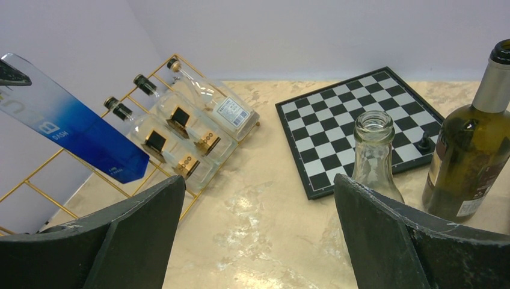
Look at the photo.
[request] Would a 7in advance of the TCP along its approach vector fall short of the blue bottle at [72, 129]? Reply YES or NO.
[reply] YES
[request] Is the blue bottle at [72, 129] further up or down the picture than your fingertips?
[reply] up
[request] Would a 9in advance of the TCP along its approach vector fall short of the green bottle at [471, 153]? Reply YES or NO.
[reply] NO
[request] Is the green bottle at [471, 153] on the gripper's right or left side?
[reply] right
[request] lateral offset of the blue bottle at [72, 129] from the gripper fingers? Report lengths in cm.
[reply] 30.5cm left
